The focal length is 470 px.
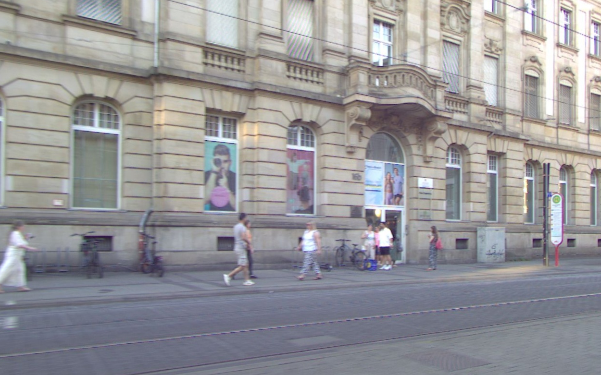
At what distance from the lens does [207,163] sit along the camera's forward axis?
16984 millimetres

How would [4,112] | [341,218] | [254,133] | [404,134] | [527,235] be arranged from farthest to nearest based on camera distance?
[527,235] > [404,134] > [341,218] > [254,133] > [4,112]

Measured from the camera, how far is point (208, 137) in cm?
1702

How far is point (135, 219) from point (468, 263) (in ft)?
42.4

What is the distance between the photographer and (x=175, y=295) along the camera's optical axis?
9.62m

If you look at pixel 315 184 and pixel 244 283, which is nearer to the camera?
pixel 244 283

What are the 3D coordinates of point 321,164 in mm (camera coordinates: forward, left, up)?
(18729, -809, 855)

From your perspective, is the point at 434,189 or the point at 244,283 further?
the point at 434,189

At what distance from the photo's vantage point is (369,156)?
25.1 metres

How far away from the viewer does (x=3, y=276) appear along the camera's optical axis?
989cm

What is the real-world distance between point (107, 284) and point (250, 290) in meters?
3.36

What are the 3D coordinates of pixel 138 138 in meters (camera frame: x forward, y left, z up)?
(15.89, 5.42, 1.57)

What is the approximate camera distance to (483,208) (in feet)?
77.6

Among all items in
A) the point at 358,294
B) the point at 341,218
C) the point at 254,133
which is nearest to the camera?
the point at 358,294

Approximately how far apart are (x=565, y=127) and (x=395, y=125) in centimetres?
1474

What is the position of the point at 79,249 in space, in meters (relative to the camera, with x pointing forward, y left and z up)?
(14.27, 6.76, -1.82)

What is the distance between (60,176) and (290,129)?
8.27m

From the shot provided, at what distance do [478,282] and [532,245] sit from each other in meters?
15.9

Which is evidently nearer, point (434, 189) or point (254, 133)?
point (254, 133)

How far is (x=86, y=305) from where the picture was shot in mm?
8476

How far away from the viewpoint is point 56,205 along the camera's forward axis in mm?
14462

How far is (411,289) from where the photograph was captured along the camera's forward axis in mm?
11200

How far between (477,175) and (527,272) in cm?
836
